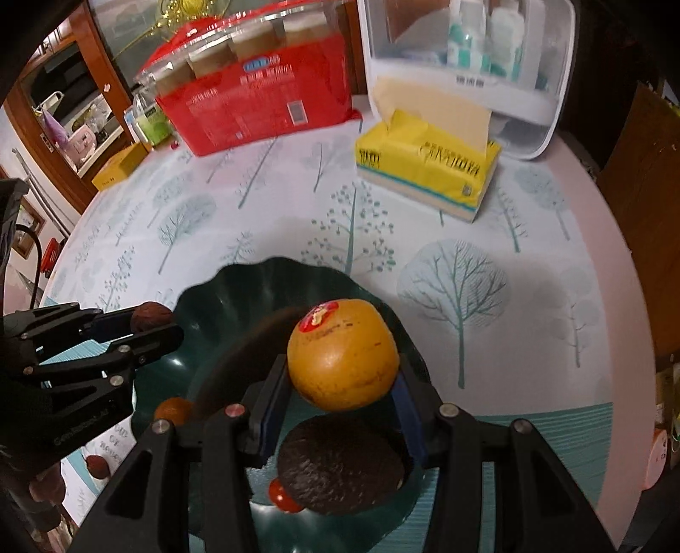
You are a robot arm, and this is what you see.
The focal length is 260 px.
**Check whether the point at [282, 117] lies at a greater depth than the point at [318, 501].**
Yes

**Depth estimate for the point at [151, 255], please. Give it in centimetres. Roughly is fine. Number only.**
27

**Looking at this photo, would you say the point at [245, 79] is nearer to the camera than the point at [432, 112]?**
No

